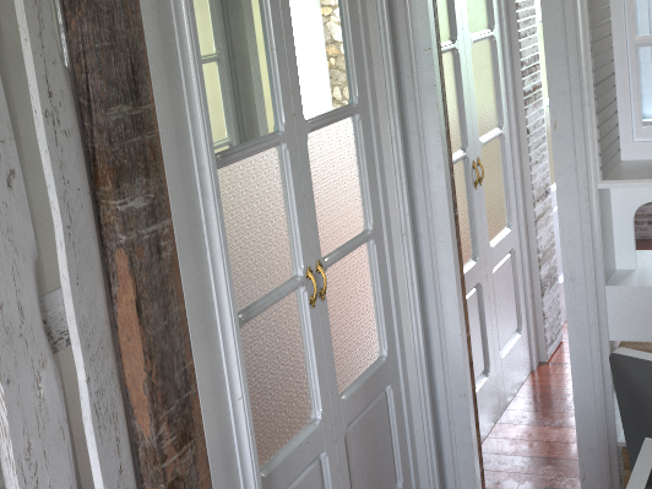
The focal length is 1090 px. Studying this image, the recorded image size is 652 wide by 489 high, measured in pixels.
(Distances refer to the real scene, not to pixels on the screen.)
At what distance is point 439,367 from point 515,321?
126 cm

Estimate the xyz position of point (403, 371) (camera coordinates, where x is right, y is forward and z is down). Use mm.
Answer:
(266, 3716, 432)

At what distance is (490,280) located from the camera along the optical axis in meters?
4.63

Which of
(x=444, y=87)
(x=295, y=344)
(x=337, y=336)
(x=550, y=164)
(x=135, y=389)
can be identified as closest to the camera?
(x=135, y=389)

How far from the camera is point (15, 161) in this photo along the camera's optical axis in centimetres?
204

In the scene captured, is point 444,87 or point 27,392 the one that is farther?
point 444,87

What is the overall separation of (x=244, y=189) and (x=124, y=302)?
61cm

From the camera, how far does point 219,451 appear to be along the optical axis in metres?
2.60

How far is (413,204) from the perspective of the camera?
12.2 feet

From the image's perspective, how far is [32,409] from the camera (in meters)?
2.08

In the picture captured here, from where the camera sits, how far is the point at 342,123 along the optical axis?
335 centimetres

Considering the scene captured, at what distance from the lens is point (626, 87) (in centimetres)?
363

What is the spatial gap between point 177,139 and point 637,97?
1.86m

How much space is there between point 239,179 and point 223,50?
13.0 inches

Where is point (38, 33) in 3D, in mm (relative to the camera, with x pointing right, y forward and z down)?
(-552, 2090, -406)

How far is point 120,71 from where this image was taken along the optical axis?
2.25m

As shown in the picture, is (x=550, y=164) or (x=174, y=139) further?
(x=550, y=164)

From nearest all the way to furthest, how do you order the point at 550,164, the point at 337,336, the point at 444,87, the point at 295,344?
the point at 295,344 → the point at 337,336 → the point at 444,87 → the point at 550,164

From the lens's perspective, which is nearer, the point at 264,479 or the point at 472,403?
the point at 264,479

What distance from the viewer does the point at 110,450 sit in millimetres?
2298

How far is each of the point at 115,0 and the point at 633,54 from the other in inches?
79.3

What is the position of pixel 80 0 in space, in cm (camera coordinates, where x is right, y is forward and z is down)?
(-49, 215, -48)

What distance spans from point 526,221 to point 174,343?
2980 millimetres
